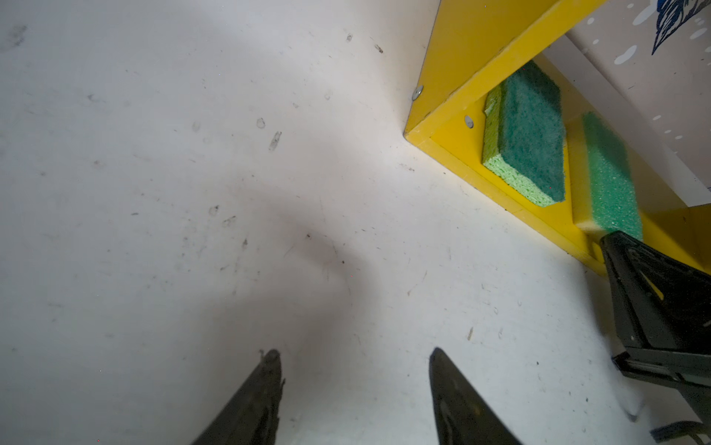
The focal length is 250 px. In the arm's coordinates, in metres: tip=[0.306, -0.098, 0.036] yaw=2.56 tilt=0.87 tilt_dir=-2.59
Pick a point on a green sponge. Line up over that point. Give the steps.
Green sponge: pixel (524, 130)
Going straight down, the gripper lands at: (328, 347)
Offset right in the image: about 0.134 m
Offset up in the image: about 0.130 m
Image right, in the arm's axes = (cos(yaw), sin(yaw)) = (cos(2.56), sin(2.56)) = (-0.836, 0.549)
Image up, in the arm's axes = (-sin(yaw), cos(yaw)) = (-0.549, -0.836)
Move = offset right * image right + offset up * image up = 0.134 * (-0.836, 0.549) + 0.130 * (-0.549, -0.836) = (-0.183, -0.035) m
New position = tip + move = (0.306, -0.098) + (-0.183, -0.035) = (0.123, -0.133) m
Distance to move = sqrt((-0.183)^2 + (-0.035)^2) = 0.186 m
Lined up already (within 0.02 m)? 0.186 >= 0.02, so no
